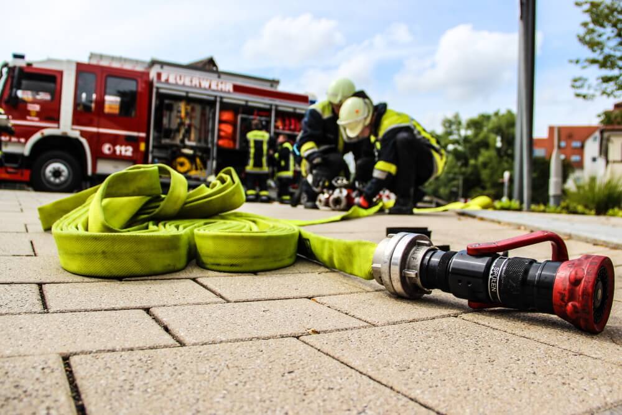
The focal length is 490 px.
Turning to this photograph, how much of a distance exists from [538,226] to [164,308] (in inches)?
151

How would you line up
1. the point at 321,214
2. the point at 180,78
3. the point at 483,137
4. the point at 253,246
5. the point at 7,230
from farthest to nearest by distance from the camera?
the point at 483,137
the point at 180,78
the point at 321,214
the point at 7,230
the point at 253,246

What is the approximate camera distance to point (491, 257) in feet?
5.15

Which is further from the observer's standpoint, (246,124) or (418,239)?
(246,124)

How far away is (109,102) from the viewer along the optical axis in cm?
1033

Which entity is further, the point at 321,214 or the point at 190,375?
the point at 321,214

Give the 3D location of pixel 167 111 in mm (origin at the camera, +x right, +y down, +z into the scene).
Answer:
(-3348, -2242, 11453)

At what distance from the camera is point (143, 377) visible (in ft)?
3.21

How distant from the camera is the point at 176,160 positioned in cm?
1160

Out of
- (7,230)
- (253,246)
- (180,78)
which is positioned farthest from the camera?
(180,78)

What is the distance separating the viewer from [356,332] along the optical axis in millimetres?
1396

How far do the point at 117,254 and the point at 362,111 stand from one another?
15.8 feet

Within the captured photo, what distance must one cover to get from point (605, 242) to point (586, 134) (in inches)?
3385

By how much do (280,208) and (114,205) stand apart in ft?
16.1

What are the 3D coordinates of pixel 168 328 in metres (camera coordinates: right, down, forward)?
(-0.39, 0.33, 1.33)

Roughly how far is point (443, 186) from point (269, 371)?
68902mm

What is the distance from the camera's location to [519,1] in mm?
8516

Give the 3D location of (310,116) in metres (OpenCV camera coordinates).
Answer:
(0.00, -1.34, 7.21)

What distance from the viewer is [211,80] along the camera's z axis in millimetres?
12039

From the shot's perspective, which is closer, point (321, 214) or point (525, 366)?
point (525, 366)

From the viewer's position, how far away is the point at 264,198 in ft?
38.2

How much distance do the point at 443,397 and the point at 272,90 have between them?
40.9 feet

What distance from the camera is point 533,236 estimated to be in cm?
151
